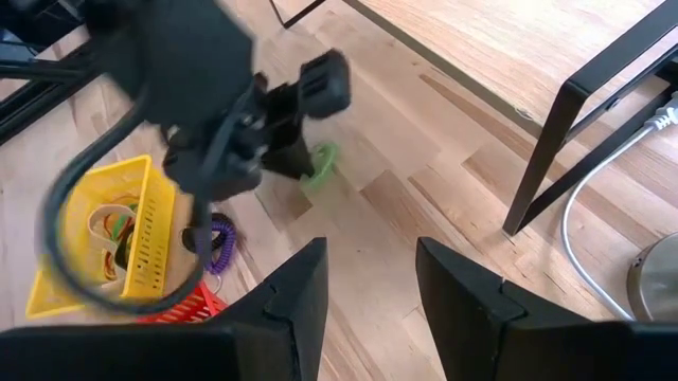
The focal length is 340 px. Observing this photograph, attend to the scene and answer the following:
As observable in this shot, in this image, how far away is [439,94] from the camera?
36.6 cm

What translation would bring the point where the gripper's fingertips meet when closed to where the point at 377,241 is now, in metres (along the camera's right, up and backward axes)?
(0.019, -0.028, -0.209)

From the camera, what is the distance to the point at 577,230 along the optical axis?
27.5 centimetres

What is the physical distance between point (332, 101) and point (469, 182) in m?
0.157

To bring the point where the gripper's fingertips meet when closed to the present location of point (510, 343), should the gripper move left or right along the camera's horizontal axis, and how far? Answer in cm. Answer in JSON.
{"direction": "right", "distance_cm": 1.7}

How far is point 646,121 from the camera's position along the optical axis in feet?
0.952

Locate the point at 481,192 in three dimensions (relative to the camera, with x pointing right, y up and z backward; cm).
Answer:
(12.3, -0.1, -31.1)

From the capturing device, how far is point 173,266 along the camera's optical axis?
0.366 metres

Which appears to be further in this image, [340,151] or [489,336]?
[340,151]

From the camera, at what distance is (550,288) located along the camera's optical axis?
0.264 m

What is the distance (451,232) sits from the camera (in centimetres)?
30.3

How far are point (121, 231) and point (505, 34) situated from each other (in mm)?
421

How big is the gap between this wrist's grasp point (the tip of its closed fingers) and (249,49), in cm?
12.6

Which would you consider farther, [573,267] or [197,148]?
[573,267]

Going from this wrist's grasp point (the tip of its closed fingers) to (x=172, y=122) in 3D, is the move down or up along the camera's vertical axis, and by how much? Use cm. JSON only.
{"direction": "up", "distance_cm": 5.2}

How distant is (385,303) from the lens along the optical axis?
29.3 centimetres

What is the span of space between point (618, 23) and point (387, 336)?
0.255 meters

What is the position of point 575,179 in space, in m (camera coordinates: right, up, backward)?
(0.196, 0.010, -0.290)

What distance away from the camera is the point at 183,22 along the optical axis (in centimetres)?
14.8

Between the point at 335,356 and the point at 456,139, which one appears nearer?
the point at 335,356

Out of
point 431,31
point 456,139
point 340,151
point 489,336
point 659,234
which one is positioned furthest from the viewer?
point 340,151

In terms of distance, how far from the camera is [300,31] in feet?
1.556

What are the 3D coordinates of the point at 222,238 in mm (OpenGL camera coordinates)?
(-127, -49, -354)

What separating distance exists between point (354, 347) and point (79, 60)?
2.022 feet

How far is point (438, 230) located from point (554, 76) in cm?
16.4

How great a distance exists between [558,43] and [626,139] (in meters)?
0.172

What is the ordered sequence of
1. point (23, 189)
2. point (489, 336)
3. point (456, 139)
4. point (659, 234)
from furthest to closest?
point (23, 189), point (456, 139), point (659, 234), point (489, 336)
